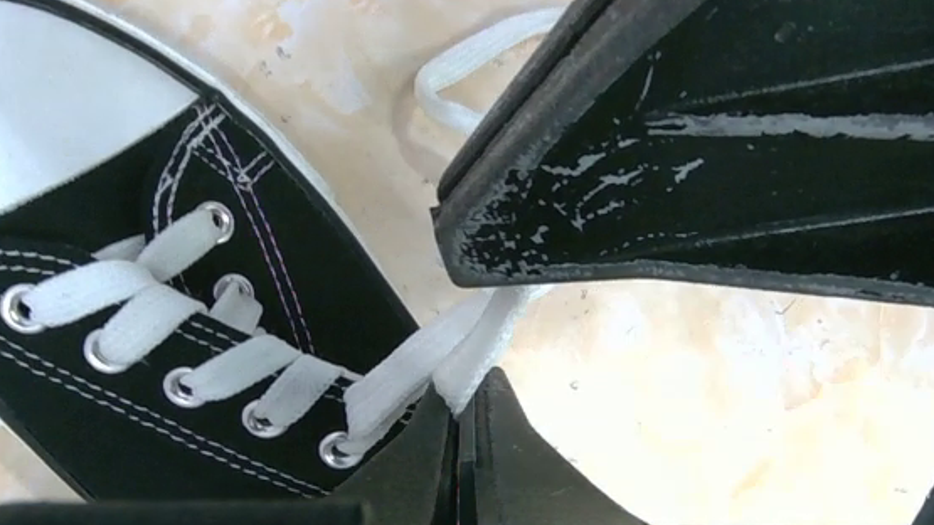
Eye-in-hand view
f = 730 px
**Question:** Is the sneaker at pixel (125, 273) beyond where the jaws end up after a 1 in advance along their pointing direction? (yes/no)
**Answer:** No.

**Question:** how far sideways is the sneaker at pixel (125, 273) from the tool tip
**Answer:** Left: 2.7 in.

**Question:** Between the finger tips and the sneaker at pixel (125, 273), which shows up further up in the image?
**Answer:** The sneaker at pixel (125, 273).

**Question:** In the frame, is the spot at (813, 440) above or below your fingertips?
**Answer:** Below.

